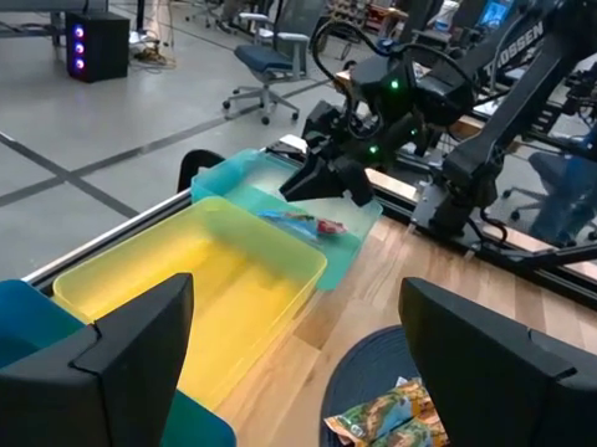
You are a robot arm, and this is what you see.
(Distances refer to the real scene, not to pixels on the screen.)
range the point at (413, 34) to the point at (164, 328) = 343.1 centimeters
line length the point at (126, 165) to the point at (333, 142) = 205.6 centimeters
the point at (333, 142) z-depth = 55.3 centimeters
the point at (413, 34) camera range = 307.0 centimeters
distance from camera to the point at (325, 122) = 54.0 centimeters
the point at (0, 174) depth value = 189.8 centimeters
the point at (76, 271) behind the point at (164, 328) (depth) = 29.1 centimeters
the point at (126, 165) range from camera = 230.0 centimeters
